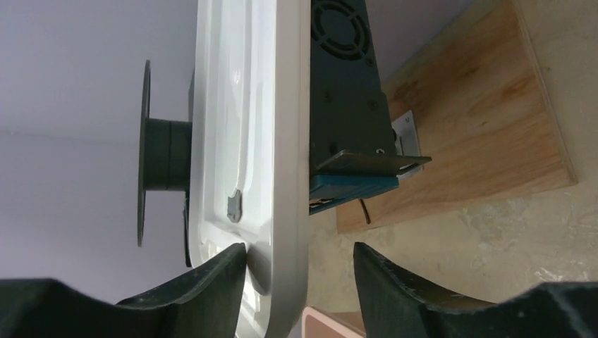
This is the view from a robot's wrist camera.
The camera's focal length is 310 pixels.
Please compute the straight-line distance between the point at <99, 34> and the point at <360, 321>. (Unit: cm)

52.9

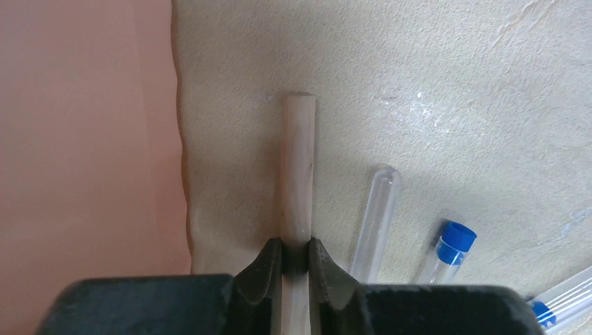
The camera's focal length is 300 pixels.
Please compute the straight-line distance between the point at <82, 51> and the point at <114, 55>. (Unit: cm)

1.5

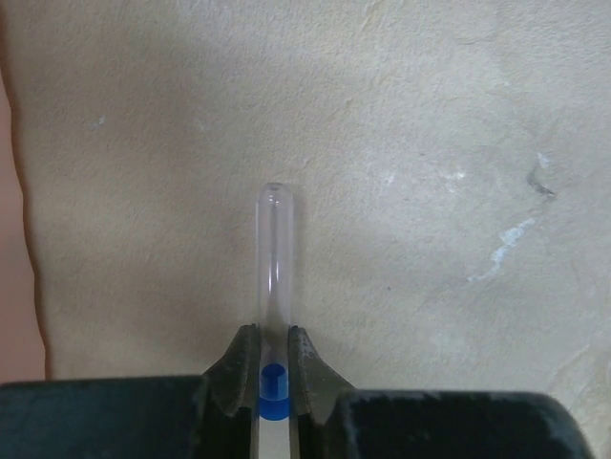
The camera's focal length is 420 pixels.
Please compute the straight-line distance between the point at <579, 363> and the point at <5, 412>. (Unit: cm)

18.1

